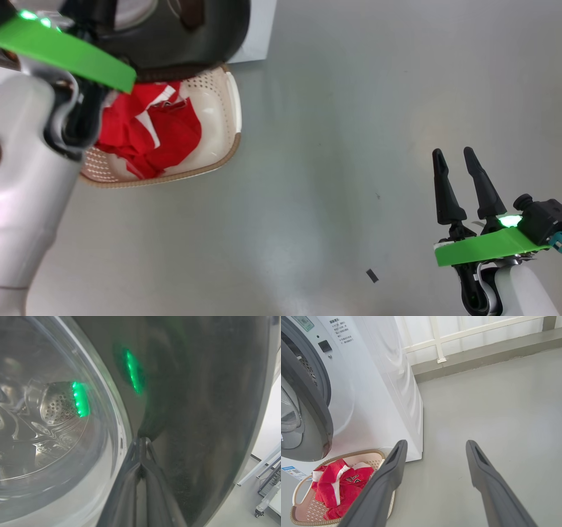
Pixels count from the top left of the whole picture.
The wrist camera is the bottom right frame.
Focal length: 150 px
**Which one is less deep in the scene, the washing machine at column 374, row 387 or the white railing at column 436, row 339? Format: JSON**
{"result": "washing machine"}

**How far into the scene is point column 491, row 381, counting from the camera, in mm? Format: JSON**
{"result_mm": 912}

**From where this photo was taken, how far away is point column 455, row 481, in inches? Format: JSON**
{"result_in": 19.5}

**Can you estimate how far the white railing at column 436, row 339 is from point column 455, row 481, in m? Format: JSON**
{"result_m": 1.041}

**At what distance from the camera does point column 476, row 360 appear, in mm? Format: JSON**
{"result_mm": 1092}

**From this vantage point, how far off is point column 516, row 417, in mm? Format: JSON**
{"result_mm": 623}

